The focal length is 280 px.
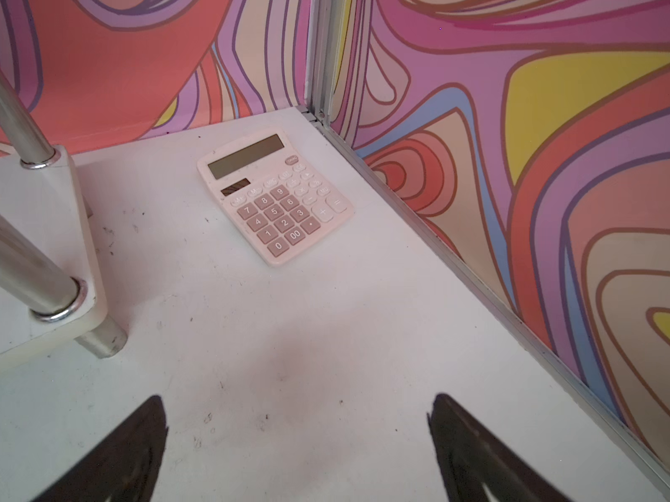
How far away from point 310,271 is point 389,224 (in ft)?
0.370

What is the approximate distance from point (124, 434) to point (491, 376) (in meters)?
0.260

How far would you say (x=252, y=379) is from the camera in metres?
0.212

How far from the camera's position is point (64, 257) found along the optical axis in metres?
0.173

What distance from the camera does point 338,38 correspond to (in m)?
0.422

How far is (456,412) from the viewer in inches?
3.45

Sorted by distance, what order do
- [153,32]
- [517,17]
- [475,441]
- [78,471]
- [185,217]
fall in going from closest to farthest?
[78,471], [475,441], [517,17], [185,217], [153,32]

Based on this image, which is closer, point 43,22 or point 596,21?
point 596,21

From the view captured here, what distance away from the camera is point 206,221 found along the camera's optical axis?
0.298m

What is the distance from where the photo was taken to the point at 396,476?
19.5 centimetres

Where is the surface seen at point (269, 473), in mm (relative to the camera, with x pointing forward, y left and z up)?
(181, 44, -137)

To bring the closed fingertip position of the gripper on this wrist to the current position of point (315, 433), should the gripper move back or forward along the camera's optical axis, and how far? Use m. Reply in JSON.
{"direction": "forward", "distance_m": 0.105}

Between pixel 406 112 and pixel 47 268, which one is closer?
pixel 47 268

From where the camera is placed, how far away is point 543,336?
317 mm

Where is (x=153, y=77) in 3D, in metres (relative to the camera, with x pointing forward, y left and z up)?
(0.357, 0.252, 0.224)

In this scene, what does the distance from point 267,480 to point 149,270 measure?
0.196 meters

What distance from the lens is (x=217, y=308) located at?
0.788ft

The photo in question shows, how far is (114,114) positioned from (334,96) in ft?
1.093

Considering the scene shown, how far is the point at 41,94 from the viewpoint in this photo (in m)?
0.301

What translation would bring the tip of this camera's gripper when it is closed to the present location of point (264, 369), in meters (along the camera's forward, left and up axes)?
(0.124, 0.044, -0.037)

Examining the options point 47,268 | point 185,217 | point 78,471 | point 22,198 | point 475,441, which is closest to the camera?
point 78,471

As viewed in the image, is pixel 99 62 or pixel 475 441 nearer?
pixel 475 441

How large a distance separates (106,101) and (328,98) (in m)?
0.331

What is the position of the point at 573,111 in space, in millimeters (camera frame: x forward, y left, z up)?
(241, -177, 99)

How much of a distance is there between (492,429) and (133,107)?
52.6cm

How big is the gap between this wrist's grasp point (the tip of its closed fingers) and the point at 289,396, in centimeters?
12.9

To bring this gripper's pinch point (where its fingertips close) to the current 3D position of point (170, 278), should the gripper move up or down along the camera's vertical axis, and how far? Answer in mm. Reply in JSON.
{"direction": "up", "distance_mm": 26}
